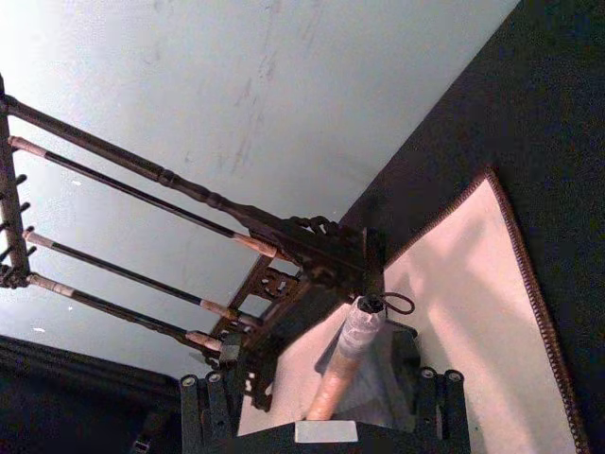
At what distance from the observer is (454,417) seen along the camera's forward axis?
0.124m

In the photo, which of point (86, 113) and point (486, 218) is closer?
point (486, 218)

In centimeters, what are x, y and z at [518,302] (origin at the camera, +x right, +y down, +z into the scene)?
(11.3, 3.9, 19.2)

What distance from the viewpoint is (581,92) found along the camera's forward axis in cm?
21.0

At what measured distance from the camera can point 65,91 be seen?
0.435 meters

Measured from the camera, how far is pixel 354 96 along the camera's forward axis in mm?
394

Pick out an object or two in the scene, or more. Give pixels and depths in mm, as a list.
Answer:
- handle (346,356): 169 mm

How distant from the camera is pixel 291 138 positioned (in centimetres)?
44.3

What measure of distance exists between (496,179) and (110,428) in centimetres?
112.7

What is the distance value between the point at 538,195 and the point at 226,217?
425mm

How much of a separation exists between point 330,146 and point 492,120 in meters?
0.197

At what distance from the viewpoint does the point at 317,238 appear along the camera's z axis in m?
0.327

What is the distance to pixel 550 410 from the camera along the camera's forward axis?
0.512 ft

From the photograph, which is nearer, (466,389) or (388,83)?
(466,389)

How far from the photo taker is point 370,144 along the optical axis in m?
0.432

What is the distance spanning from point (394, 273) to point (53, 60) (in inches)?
16.90

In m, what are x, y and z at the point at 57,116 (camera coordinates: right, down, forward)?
(-0.306, -0.139, 0.463)

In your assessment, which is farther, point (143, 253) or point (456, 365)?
point (143, 253)
